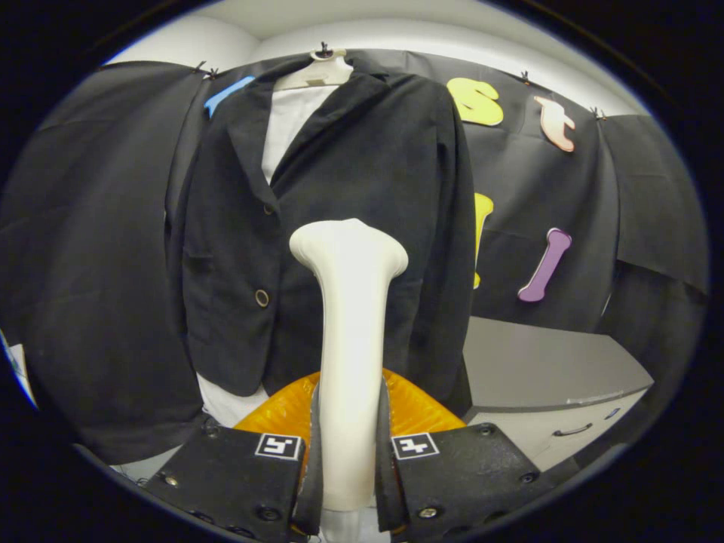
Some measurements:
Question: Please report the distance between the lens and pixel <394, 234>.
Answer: Close to 10.6 inches.

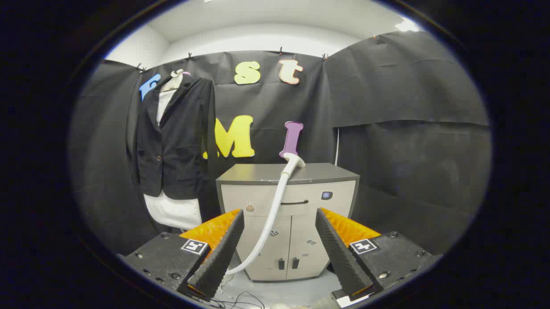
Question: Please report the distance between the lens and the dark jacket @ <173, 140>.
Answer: Close to 18.9 inches.

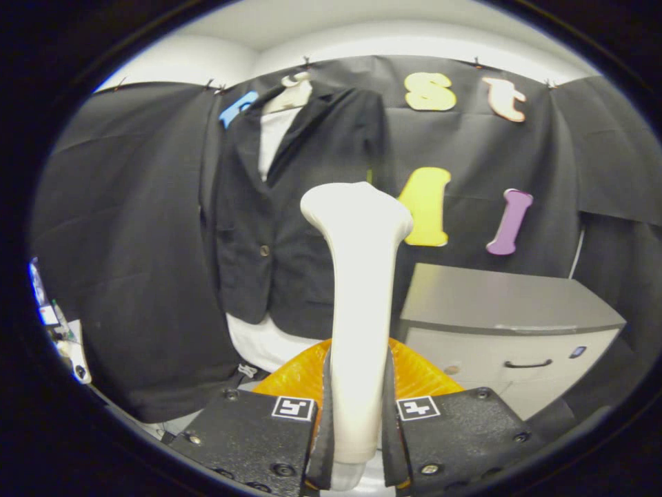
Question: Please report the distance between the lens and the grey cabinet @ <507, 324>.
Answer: Close to 9.6 inches.

